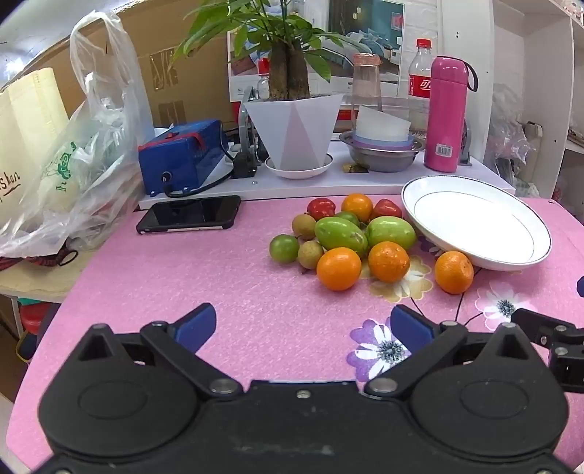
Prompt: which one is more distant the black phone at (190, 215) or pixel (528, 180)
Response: pixel (528, 180)

